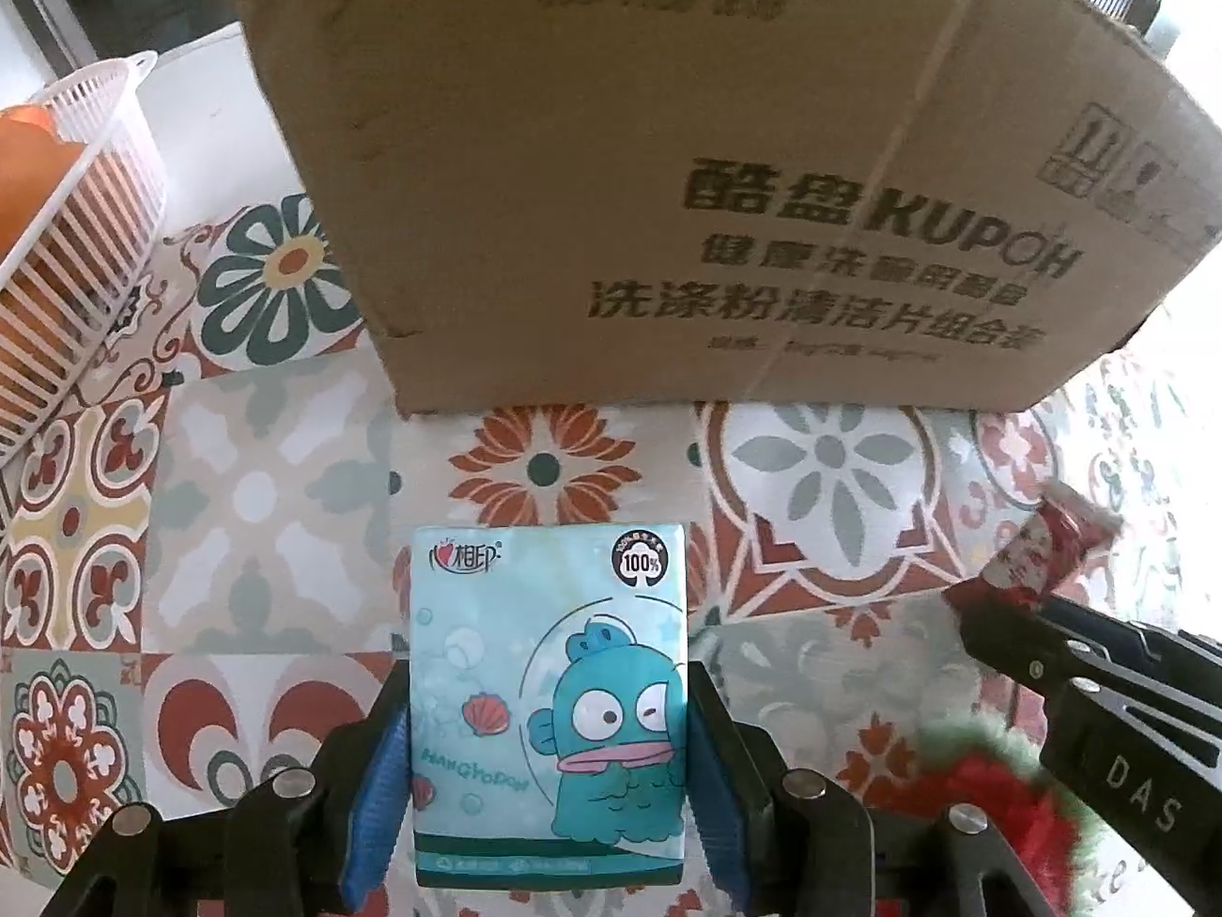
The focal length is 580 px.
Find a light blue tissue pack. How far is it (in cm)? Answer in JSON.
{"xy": [546, 638], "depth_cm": 10.0}
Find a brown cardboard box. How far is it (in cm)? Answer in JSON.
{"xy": [603, 142], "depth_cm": 7.6}
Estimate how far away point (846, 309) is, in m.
0.118
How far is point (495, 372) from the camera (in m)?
0.147
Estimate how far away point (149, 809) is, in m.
0.063
